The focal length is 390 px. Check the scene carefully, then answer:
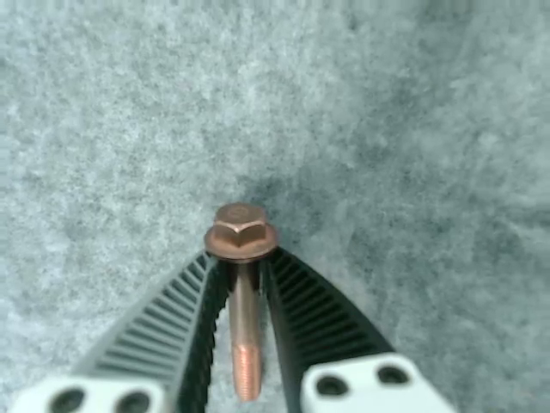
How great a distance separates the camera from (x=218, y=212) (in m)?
0.11

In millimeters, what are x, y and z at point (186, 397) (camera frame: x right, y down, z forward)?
(-17, 36, 75)

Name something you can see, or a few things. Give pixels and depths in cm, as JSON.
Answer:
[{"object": "grey desk", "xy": [412, 129], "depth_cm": 12.6}, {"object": "copper bolt", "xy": [241, 235], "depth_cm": 10.8}]

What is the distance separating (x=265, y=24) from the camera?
121 mm

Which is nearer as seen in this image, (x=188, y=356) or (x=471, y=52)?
(x=188, y=356)

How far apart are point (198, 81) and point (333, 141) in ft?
0.15

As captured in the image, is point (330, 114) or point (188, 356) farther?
point (330, 114)

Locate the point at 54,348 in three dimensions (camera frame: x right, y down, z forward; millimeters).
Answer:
(-79, 50, 139)

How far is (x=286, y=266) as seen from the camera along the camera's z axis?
0.362 feet

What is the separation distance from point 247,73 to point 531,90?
0.298 ft

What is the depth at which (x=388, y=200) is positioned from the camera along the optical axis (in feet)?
0.42

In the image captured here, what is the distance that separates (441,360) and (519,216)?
0.06 meters

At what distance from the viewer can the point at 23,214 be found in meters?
0.13

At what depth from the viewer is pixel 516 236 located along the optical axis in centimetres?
13.0

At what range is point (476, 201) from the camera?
129 millimetres

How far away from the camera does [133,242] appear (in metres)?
0.13

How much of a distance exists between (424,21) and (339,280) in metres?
0.09
